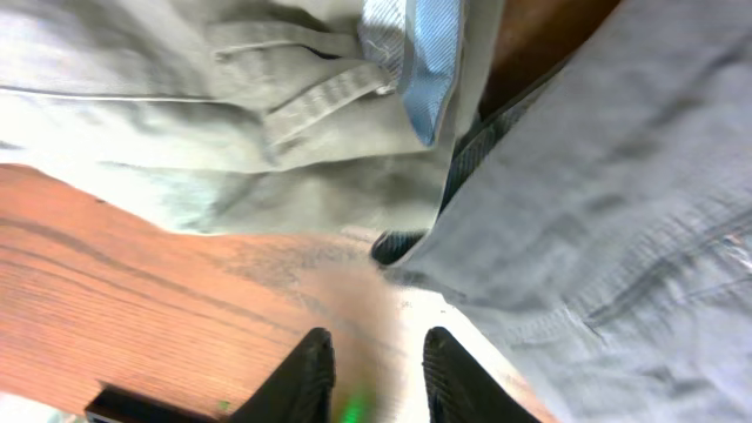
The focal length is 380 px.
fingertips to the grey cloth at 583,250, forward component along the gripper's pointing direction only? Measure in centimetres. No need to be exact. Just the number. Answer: 8
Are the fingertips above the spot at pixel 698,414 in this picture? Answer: yes
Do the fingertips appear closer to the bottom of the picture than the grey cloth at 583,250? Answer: yes
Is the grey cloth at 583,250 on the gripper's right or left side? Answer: right
